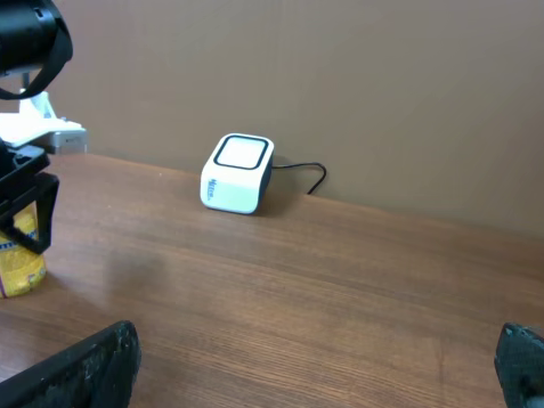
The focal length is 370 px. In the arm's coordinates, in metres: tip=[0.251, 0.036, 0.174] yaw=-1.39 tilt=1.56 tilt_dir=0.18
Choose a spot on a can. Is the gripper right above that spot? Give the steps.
Can: pixel (1, 261)
Spot straight below the gripper: below the image
Gap right in the image ≈ -0.267 m
Gap up in the image ≈ 0.200 m
Image right, in the arm's axes = (cos(yaw), sin(yaw)) = (cos(-1.39), sin(-1.39)) = (0.180, -0.984)
Image up, in the arm's axes = (-sin(yaw), cos(yaw)) = (0.984, 0.180)
Move = gap right * image right + gap up * image up = -0.267 * (0.180, -0.984) + 0.200 * (0.984, 0.180) = (0.149, 0.299) m
Goal = tip + move = (0.251, 0.036) + (0.149, 0.299) = (0.400, 0.335) m
Length of the move = sqrt(0.149^2 + 0.299^2) = 0.334 m
Lined up (within 0.02 m)? 0.334 >= 0.02, so no
